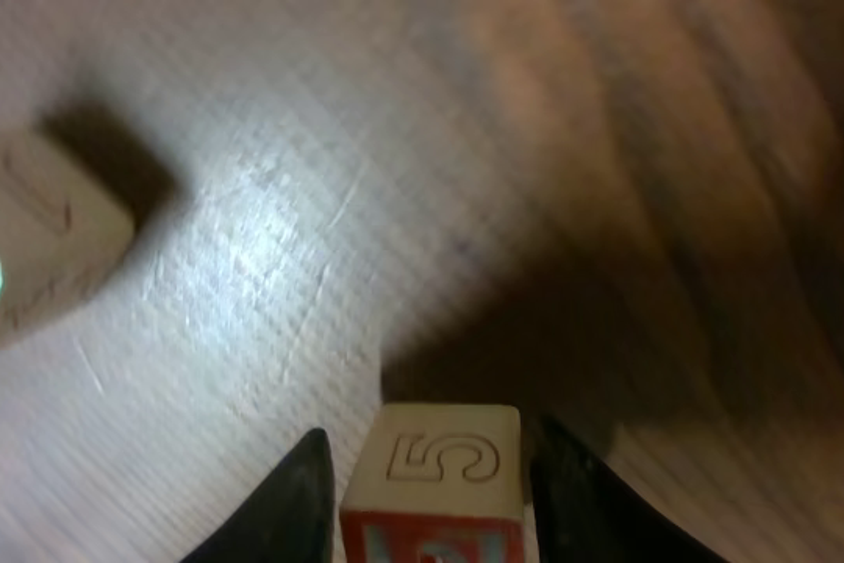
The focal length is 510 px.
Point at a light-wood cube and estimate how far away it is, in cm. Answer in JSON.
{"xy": [432, 507], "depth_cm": 7.2}
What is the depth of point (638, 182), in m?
0.086
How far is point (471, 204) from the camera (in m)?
0.092
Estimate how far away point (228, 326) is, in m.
0.109
